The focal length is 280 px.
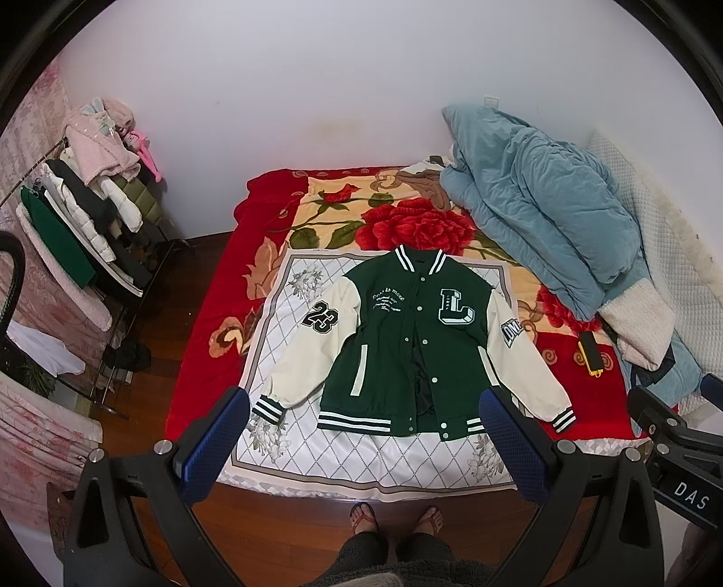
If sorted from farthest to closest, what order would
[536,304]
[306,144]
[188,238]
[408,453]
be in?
[188,238]
[306,144]
[536,304]
[408,453]

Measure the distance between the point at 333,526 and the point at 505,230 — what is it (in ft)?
3.472

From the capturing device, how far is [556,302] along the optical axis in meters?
0.652

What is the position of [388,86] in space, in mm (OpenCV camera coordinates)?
(109, -833, 829)

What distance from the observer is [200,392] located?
0.587m

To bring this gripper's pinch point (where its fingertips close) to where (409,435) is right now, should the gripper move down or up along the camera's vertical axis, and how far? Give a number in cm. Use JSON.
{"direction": "down", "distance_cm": 21.8}

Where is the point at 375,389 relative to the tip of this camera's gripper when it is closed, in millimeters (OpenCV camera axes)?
(32, 140, 413)

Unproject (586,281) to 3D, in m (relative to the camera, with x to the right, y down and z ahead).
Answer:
(0.624, -0.060, 0.579)

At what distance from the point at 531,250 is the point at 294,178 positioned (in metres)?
0.979

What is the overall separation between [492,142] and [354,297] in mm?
693

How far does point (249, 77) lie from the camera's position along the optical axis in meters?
0.770

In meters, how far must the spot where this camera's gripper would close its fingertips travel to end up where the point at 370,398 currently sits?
0.431

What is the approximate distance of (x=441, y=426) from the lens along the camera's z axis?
1.603 ft

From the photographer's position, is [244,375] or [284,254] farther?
[284,254]

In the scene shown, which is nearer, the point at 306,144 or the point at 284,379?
the point at 284,379

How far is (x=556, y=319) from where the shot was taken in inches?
24.36

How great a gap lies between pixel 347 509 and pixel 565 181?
1148 millimetres

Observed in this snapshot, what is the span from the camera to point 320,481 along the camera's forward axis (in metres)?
0.458

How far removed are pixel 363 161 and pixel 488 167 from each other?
0.567 metres

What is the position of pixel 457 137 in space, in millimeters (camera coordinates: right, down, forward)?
(353, -598, 834)

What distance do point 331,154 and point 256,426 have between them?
43.00 inches

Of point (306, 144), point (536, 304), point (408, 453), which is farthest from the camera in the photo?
point (306, 144)

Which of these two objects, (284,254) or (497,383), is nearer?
(497,383)

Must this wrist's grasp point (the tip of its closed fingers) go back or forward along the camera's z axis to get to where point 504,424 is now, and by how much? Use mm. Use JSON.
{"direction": "back", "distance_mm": 46}

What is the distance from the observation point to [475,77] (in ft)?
2.426

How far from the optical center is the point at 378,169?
1125 millimetres

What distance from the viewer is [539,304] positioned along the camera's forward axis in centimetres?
65.3
